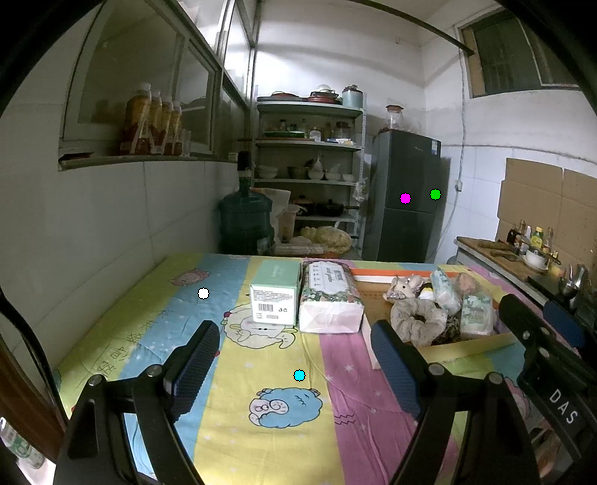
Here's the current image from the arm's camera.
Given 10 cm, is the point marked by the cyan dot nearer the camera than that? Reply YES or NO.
NO.
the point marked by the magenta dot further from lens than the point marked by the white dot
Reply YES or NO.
YES.
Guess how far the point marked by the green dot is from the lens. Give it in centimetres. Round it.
186
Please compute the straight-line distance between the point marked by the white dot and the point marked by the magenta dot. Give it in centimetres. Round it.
197
